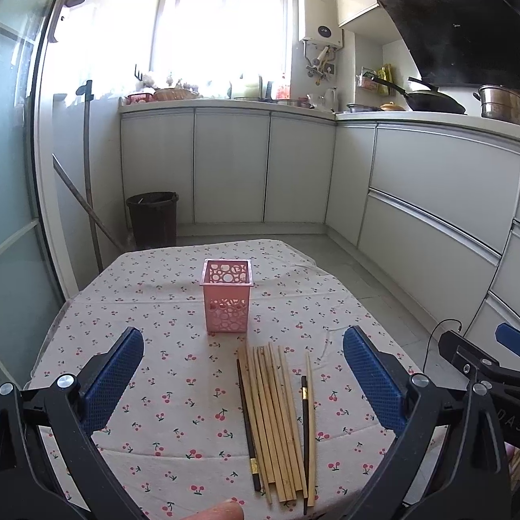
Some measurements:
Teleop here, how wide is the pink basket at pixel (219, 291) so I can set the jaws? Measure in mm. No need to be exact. Approx. 69 mm
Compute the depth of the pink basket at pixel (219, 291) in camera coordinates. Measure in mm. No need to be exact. Approx. 365 mm
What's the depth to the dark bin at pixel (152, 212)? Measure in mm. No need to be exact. Approx. 1027 mm
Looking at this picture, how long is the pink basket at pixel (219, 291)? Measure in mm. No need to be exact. Approx. 122 mm
